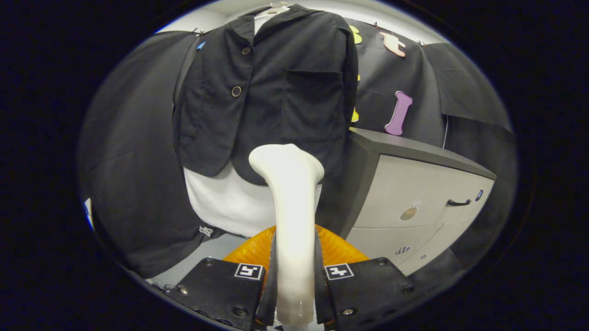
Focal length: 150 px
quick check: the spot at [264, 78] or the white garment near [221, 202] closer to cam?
The spot at [264, 78]
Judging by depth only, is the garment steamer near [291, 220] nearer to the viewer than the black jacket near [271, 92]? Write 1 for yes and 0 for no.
1
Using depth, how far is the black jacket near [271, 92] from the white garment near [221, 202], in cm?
Approx. 27.2 cm
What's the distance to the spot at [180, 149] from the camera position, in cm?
Approx. 27.6 cm
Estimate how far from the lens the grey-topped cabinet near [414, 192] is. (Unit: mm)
Approx. 183 mm
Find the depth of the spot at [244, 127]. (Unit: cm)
Approx. 24.0 cm
